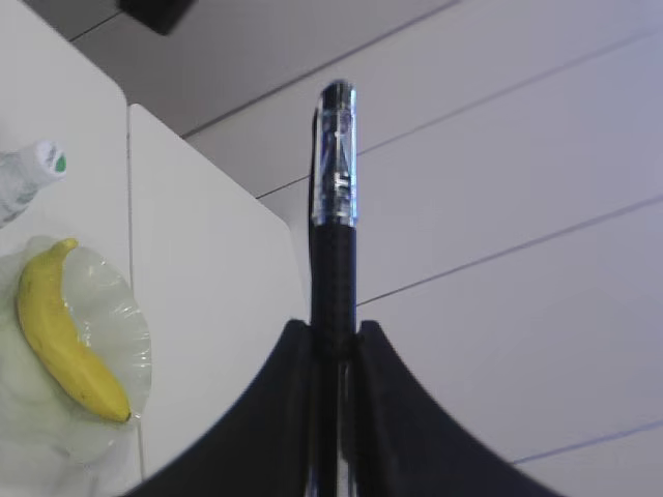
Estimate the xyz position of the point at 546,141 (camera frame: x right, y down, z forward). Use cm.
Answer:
(49.5, -20.3, 119.0)

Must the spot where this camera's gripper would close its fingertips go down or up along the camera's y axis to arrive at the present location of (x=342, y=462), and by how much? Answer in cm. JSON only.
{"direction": "down", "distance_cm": 2.1}

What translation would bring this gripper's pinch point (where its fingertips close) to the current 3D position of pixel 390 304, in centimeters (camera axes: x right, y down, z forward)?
(13.6, 15.8, 109.7)

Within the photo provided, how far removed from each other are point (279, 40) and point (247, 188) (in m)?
0.449

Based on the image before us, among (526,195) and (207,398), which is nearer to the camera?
(207,398)

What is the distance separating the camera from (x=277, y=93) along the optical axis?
5.405ft

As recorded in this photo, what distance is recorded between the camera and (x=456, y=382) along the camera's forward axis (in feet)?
3.566

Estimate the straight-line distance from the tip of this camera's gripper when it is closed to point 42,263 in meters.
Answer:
0.475

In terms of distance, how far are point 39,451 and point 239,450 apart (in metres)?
0.532

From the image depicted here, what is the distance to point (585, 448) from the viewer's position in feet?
3.138

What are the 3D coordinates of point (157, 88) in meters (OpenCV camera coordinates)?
(-0.542, -0.432, 1.578)

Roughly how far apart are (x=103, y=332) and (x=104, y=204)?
20.5 cm

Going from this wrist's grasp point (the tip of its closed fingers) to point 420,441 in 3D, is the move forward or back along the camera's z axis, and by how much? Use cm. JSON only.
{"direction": "back", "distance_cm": 5.0}

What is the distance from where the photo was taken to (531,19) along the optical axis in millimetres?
1322

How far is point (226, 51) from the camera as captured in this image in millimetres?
1508

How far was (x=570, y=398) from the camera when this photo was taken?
1.001m

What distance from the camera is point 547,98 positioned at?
48.28 inches

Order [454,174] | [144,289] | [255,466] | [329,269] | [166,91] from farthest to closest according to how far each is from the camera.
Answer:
[166,91] > [454,174] > [144,289] > [329,269] > [255,466]

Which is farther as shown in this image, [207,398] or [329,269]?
[207,398]

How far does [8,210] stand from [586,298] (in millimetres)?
1017

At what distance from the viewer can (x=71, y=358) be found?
52.2cm

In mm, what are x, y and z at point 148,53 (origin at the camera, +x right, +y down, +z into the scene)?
(-535, -507, 1480)

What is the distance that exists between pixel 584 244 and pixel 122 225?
905mm

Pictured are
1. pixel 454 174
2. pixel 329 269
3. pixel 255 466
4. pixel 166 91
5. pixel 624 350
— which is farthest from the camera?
pixel 166 91

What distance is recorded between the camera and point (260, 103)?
5.460 feet

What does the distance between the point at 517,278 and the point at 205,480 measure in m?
1.133

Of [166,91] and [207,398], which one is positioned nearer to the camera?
[207,398]
